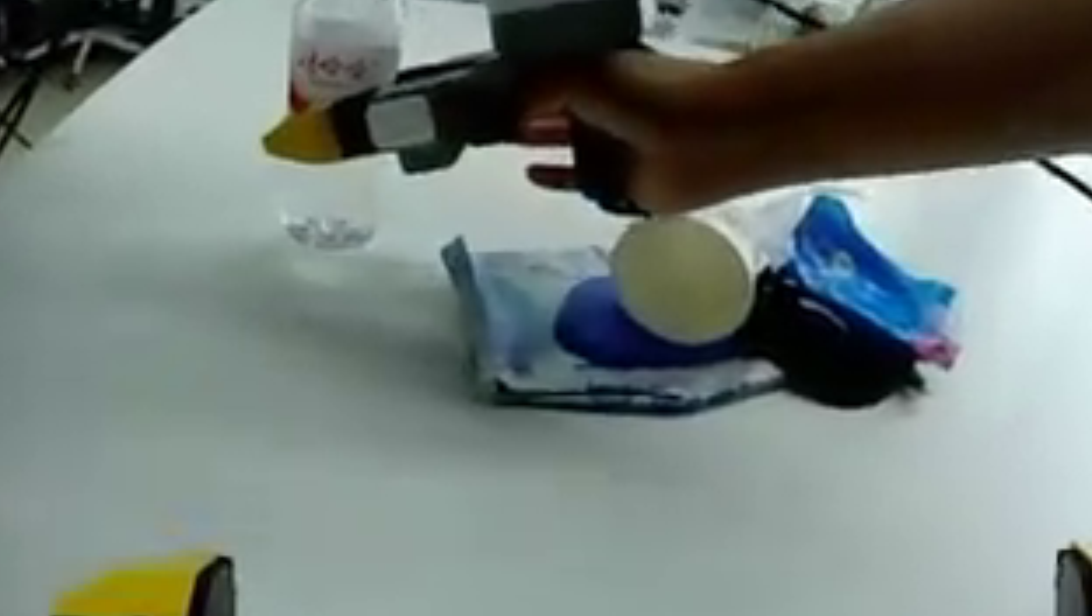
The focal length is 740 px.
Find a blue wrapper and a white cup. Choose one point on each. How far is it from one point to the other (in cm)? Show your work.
Blue wrapper: pixel (876, 267), depth ≈ 44.0 cm
White cup: pixel (687, 274), depth ≈ 36.9 cm
Offset in the image plane ≈ 12.4 cm
Depth offset = 44.0 − 36.9 = 7.1 cm
Straight-line distance = √(offset in the image plane² + depth offset²) = √(12.4² + 7.1²) = 14.3 cm
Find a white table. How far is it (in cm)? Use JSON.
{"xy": [589, 544], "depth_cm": 26.7}
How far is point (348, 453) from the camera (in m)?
0.275
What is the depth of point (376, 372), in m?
0.322
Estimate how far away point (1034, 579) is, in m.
0.291
